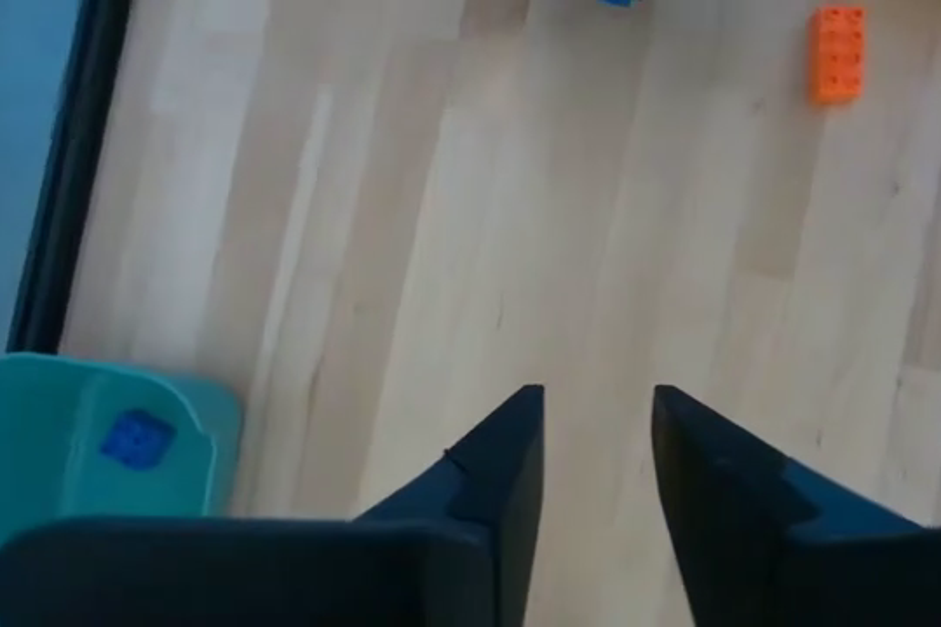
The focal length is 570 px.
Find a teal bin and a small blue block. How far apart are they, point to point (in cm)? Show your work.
Teal bin: at (54, 434), depth ≈ 38.8 cm
Small blue block: at (138, 438), depth ≈ 38.7 cm
Offset in the image plane ≈ 5.9 cm
Depth offset = 38.8 − 38.7 = 0.1 cm
Straight-line distance = √(offset in the image plane² + depth offset²) = √(5.9² + 0.1²) = 5.9 cm
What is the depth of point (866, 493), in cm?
42.2
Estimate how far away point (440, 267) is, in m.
0.419
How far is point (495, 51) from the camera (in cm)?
42.4
